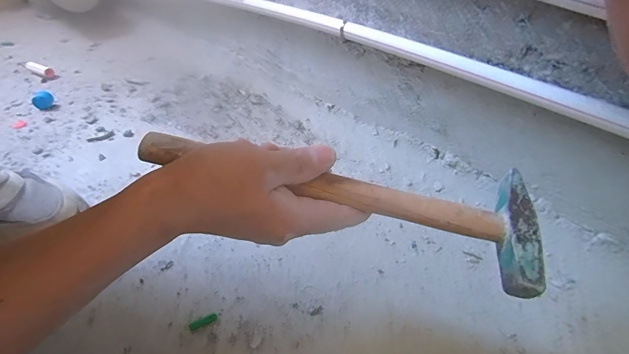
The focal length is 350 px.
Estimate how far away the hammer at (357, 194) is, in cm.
27.4
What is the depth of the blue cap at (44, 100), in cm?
62.1
